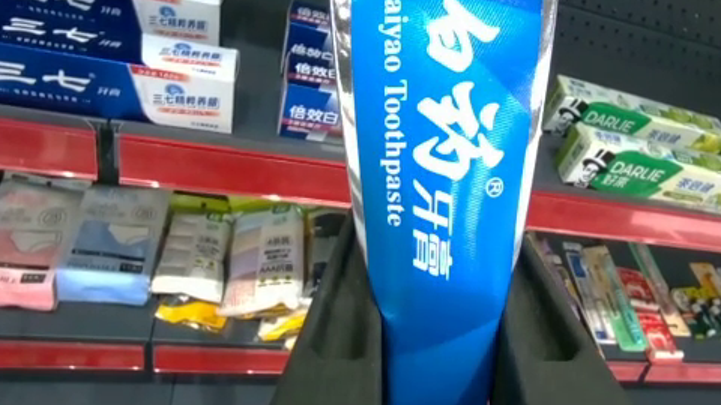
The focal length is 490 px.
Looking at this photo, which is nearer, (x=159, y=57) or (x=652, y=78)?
(x=159, y=57)

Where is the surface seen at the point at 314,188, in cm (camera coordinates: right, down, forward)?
(-4.0, -1.1, 43.0)

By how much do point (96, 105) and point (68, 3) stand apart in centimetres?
11.4

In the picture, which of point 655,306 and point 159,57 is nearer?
point 159,57

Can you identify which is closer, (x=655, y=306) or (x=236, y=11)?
(x=236, y=11)

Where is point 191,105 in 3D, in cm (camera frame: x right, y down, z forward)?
(-12.9, -7.3, 39.1)

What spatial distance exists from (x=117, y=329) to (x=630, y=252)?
970 mm

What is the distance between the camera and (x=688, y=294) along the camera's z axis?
0.994 meters

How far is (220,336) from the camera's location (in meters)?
0.739

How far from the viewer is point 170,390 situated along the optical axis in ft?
3.431

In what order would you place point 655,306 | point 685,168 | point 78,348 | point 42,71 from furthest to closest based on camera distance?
1. point 655,306
2. point 78,348
3. point 685,168
4. point 42,71

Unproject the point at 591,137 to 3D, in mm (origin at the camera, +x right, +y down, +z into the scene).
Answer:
(214, -60, 457)

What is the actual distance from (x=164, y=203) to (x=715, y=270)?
3.730 feet

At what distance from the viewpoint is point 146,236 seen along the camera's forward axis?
76.5cm

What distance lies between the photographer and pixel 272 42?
1.702 ft

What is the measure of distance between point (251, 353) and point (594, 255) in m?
0.702

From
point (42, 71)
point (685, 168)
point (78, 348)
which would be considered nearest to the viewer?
point (42, 71)

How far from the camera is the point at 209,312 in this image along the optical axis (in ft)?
2.437

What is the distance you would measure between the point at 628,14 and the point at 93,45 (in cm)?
67.0

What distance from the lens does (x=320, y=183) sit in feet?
1.408

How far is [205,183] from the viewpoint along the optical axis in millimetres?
416

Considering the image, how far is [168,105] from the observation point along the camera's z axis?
0.390 metres

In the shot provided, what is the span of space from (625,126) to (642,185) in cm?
7.8
